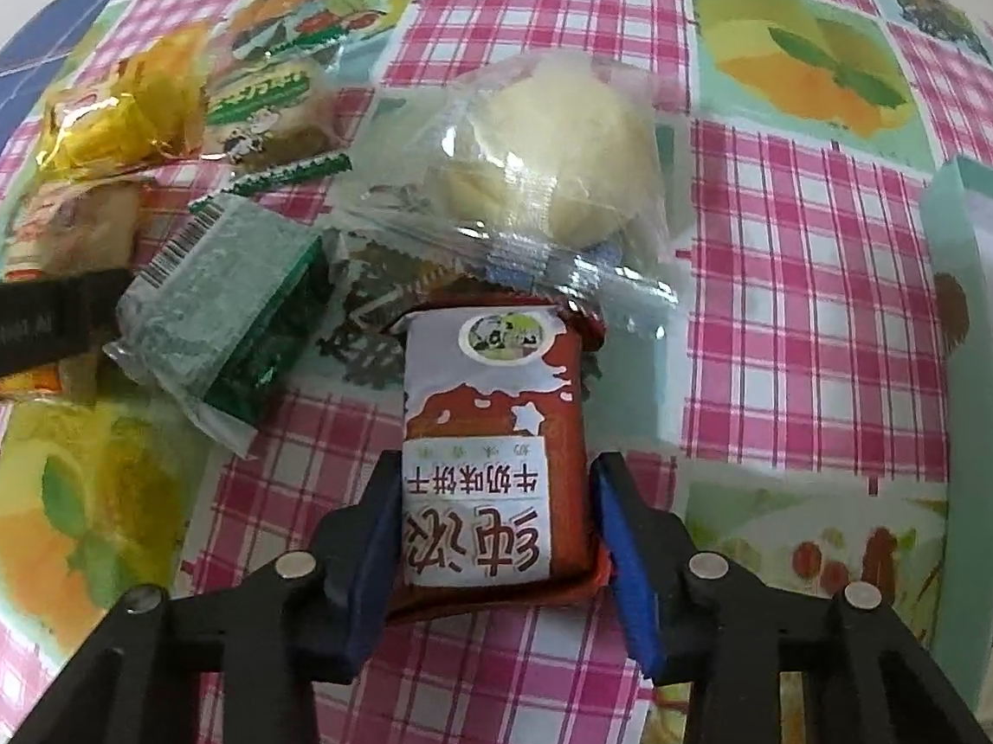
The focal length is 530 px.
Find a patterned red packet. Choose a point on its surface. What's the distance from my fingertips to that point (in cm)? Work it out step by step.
Where the fingertips would meet: pixel (498, 470), depth ≈ 12.9 cm
Patterned red packet: pixel (496, 494), depth ≈ 10.5 cm
Forward = object depth - fingertip depth = 10.5 - 12.9 = -2.4 cm
Right of the fingertips ≈ -0.1 cm
Down from the fingertips ≈ -0.2 cm
Distance = √(forward² + right² + down²) = √((-2.4)² + (-0.1)² + (-0.2)²) = 2.4 cm
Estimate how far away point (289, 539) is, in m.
0.127
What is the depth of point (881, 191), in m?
0.161
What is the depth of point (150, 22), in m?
0.258
